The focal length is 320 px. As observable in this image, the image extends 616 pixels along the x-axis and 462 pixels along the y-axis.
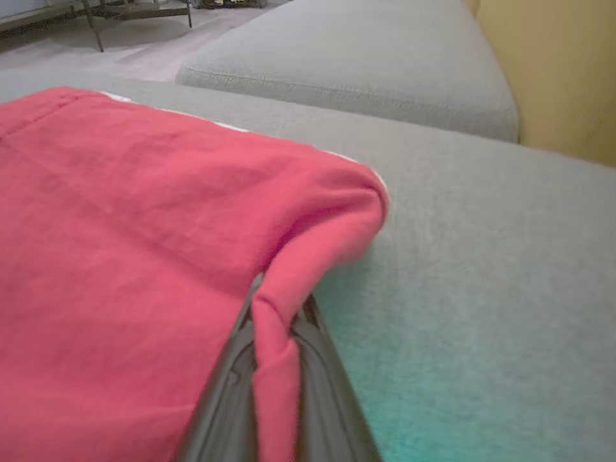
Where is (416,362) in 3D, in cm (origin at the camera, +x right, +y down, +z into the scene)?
(4.0, 5.0, 11.9)

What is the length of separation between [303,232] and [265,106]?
0.728 ft

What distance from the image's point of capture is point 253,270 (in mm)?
99

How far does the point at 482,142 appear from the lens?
0.925ft

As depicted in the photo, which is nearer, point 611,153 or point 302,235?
point 302,235

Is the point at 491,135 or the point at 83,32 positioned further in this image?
the point at 83,32

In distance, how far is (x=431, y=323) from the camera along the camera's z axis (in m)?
0.13

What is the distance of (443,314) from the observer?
13.6 cm

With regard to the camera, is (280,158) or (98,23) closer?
(280,158)

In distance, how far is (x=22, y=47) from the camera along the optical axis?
1.75m

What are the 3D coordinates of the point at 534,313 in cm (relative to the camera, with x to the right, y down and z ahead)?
(9.7, 3.6, 14.1)

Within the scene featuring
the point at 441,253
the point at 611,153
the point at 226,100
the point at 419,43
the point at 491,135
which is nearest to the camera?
the point at 441,253

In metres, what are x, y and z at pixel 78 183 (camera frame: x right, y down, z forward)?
(-0.080, -0.017, 0.103)

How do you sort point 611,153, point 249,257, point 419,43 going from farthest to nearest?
1. point 419,43
2. point 611,153
3. point 249,257

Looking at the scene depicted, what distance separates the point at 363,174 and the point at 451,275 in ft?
0.24

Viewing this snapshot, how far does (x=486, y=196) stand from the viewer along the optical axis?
0.679 feet

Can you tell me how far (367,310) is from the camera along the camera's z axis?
0.438ft

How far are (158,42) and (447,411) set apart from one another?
230.3 cm

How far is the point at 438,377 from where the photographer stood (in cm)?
11.6

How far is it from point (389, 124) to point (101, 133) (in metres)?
0.24

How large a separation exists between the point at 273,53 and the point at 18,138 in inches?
19.13

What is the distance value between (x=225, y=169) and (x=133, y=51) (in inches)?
82.61

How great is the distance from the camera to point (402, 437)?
0.330 feet
